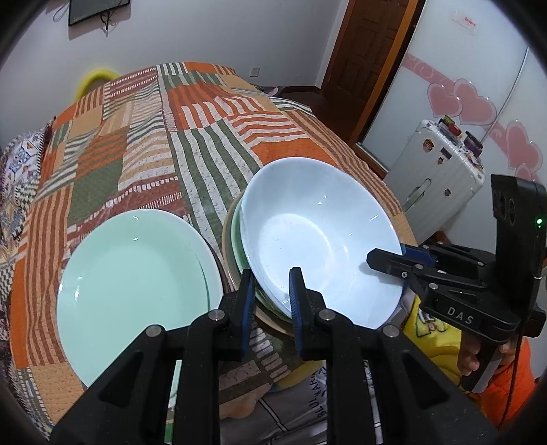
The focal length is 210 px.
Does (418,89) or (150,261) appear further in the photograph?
(418,89)

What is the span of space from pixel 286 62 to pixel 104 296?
7.151 feet

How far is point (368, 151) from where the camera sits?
131.2 centimetres

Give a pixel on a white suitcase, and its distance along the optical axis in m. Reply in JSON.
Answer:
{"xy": [438, 171], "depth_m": 0.626}

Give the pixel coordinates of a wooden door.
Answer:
(369,51)

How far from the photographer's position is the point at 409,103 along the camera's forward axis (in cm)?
90.9

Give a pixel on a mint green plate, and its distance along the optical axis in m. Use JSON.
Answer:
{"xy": [133, 284], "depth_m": 0.160}

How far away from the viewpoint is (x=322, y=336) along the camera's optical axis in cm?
7.1

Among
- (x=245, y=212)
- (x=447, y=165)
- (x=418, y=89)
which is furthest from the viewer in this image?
(x=418, y=89)

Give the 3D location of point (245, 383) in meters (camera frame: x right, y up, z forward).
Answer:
(-0.023, -0.126, 0.128)

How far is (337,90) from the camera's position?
184.7cm

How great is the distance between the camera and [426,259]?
14.7cm

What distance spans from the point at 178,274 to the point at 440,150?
0.888 metres

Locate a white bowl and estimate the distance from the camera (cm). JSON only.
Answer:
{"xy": [318, 233], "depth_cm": 19.7}

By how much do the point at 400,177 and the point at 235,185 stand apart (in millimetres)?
842

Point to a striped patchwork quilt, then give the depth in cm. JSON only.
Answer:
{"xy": [137, 144], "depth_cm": 27.1}

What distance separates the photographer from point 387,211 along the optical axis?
0.300m

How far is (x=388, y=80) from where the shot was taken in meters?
0.918

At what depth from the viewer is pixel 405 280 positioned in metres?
0.131

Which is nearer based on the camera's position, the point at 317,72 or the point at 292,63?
the point at 292,63

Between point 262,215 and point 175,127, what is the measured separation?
0.858 ft

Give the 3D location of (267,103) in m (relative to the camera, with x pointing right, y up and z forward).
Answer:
(-0.015, 0.241, 0.381)
